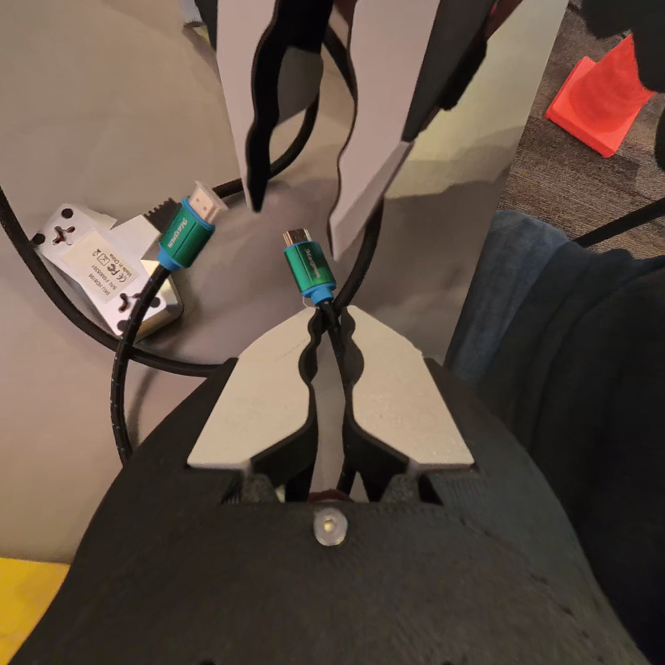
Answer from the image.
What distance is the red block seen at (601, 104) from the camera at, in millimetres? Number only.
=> 966
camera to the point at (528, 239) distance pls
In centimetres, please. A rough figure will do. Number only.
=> 26
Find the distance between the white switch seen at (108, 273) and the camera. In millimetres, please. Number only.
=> 169
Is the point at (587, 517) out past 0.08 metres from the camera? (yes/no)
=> Yes
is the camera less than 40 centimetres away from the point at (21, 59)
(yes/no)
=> Yes
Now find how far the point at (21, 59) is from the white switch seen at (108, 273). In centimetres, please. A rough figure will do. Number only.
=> 19
